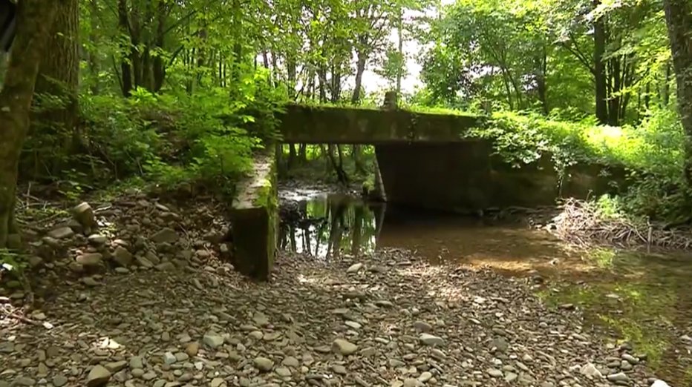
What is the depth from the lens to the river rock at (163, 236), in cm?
372.7
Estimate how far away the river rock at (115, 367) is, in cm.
219.9
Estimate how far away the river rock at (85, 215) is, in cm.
339.1
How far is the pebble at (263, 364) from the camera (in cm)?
249.4
